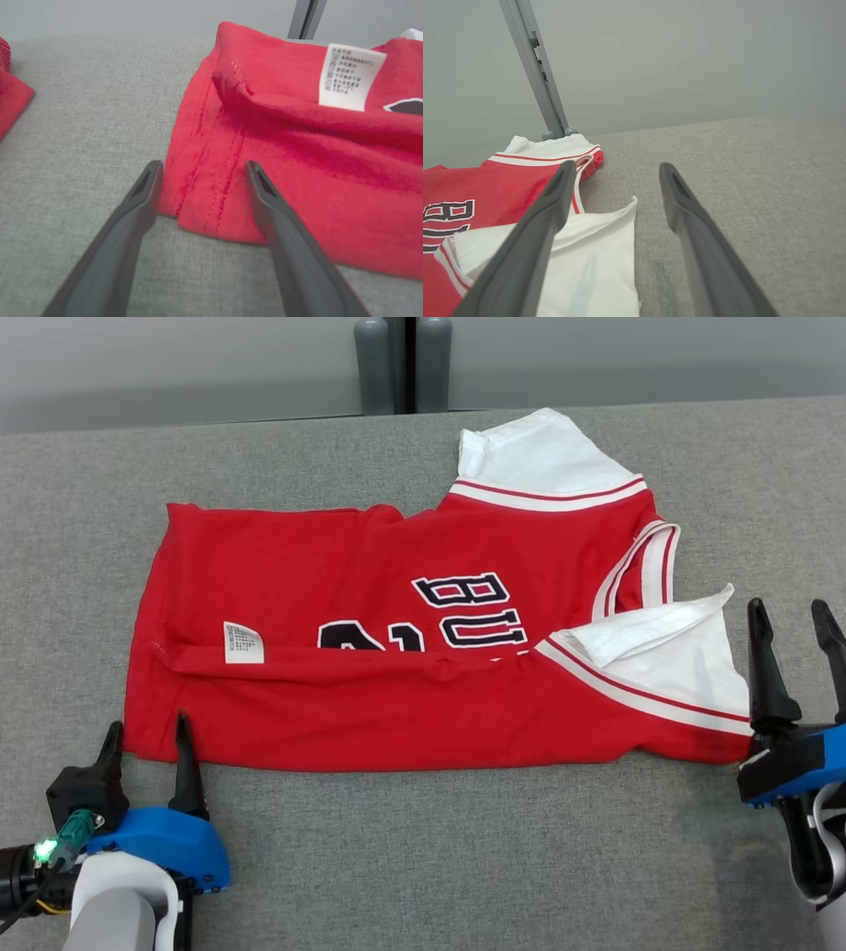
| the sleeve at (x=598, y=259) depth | 6 inches |
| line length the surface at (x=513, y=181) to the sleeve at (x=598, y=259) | 6 inches |
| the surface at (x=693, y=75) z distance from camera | 21 inches |
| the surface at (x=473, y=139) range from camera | 24 inches |
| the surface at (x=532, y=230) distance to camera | 3 inches |
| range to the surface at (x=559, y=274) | 6 inches |
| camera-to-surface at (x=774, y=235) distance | 7 inches |
